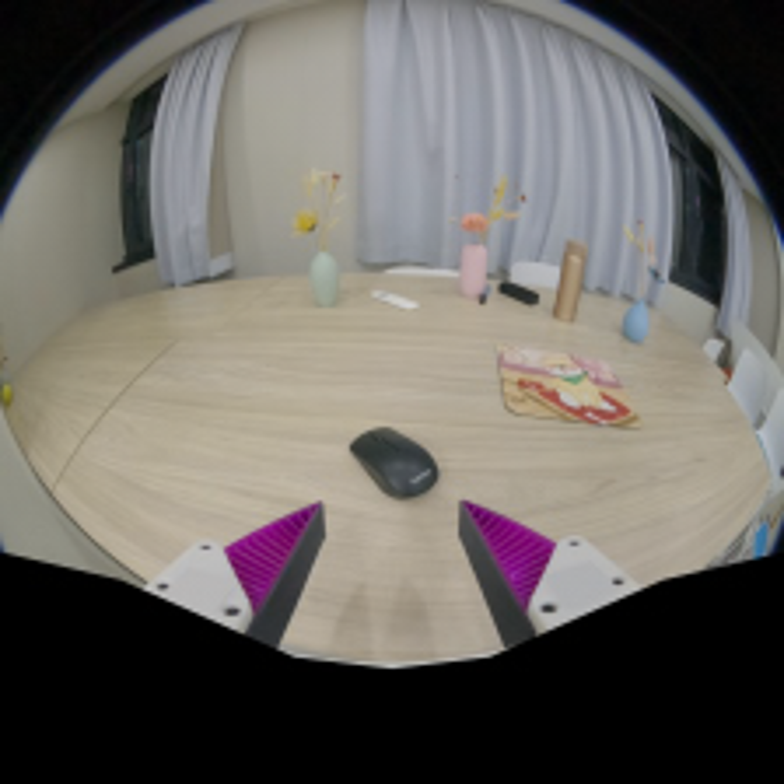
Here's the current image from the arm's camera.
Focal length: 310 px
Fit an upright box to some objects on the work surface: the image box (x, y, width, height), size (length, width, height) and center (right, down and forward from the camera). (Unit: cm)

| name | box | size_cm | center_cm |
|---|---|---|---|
| black computer mouse | [350, 427, 88, 70] | [8.9, 5.6, 3.2] | [0.2, 7.7, 31.8] |

